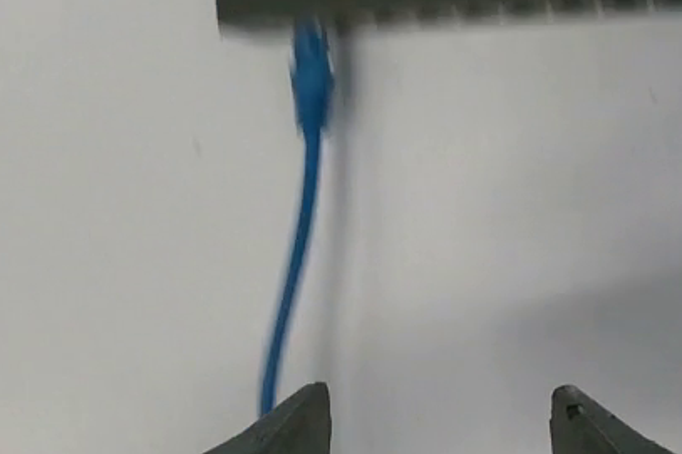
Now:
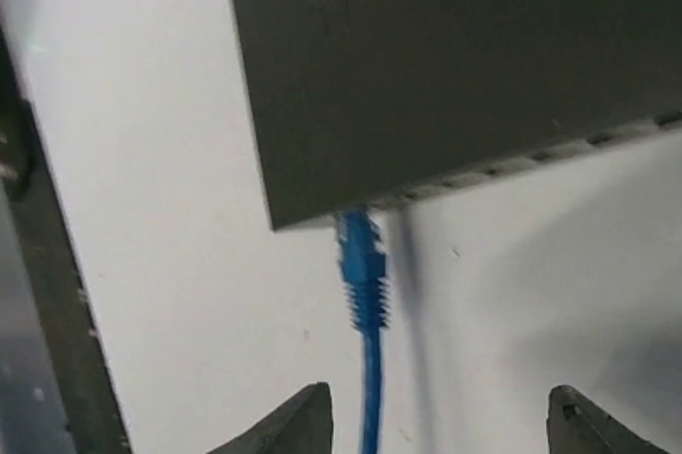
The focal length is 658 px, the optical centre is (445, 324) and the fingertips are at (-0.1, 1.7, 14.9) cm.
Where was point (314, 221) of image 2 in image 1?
[266, 19]
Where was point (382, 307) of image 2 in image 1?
[327, 116]
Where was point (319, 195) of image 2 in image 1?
out of view
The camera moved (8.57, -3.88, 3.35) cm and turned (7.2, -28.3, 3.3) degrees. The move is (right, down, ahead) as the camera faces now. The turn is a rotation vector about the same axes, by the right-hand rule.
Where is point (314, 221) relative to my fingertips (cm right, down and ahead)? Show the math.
Match in image 1: (266, 19)
Lens distortion: small
Without the rotation = (266, 19) rotated by (-7.2, 28.3, -3.3) degrees = (585, 120)
Disparity in x = 585 - 314 = 271 px
Pixels from centre = 585 - 445 = 140 px
Depth = (focal length * move right - pixels from centre * move ahead) / disparity = (658 * 8.57 - 140 * 3.35) / 271 = (5639.06 - 469) / 271 = 5170.06 / 271 = 19.1 cm
Right of the camera = (x - centre x) * depth / focal length = (314 - 445) * 19.1 / 658 = -3.8 cm
Down from the camera = (y - centre y) * depth / focal length = (221 - 324) * 19.1 / 658 = -3.0 cm
From the fingertips = (right, down, depth) - fingertips = (-3.8, -3.0, 19.1) - (-0.1, 1.7, 14.9) = (-3.7, -4.7, 4.2) cm
Between the fingers? no
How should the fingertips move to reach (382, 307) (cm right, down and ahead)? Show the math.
Match in image 1: (327, 116)
Lens distortion: small
Without the rotation = (327, 116) rotated by (-7.2, 28.3, -3.3) degrees = (650, 198)
Disparity in x = 650 - 382 = 268 px
Pixels from centre = 650 - 445 = 205 px
Depth = (focal length * move right - pixels from centre * move ahead) / disparity = (658 * 8.57 - 205 * 3.35) / 268 = (5639.06 - 686.75) / 268 = 4952.31 / 268 = 18.5 cm
Right of the camera = (x - centre x) * depth / focal length = (382 - 445) * 18.5 / 658 = -1.8 cm
Down from the camera = (y - centre y) * depth / focal length = (307 - 324) * 18.5 / 658 = -0.5 cm
From the fingertips = (right, down, depth) - fingertips = (-1.8, -0.5, 18.5) - (-0.1, 1.7, 14.9) = (-1.7, -2.2, 3.6) cm
Between the fingers? no
